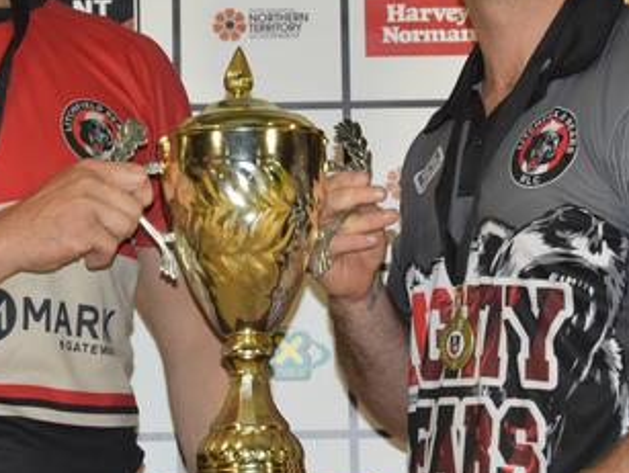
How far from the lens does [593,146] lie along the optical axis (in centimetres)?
186

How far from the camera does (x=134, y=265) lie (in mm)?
2057

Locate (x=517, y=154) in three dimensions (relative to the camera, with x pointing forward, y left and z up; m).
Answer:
(1.92, -0.24, 0.10)

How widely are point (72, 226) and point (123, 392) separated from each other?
32 cm

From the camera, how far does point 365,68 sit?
289cm

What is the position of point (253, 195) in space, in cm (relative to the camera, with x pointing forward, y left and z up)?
(182, 7, 5)

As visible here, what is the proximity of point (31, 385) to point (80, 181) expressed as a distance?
279 millimetres

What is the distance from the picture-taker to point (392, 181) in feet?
9.51

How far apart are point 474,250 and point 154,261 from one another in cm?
47

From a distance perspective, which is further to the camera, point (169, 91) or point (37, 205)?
point (169, 91)

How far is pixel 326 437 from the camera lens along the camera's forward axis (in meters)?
2.87

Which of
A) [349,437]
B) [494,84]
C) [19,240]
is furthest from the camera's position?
[349,437]

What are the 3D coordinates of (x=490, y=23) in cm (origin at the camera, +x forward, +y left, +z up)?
(211, -23, 28)

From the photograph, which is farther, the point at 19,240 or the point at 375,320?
the point at 375,320

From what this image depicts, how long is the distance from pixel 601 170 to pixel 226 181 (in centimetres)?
44

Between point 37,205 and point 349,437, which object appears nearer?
point 37,205

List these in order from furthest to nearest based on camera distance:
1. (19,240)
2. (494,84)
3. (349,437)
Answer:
(349,437), (494,84), (19,240)

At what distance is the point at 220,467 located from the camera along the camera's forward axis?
1811 millimetres

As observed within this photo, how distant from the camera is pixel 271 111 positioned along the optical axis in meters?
1.85

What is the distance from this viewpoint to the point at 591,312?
1.83 meters

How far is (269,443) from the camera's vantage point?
1.81m

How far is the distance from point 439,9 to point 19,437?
53.4 inches

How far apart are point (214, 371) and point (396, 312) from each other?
0.26m
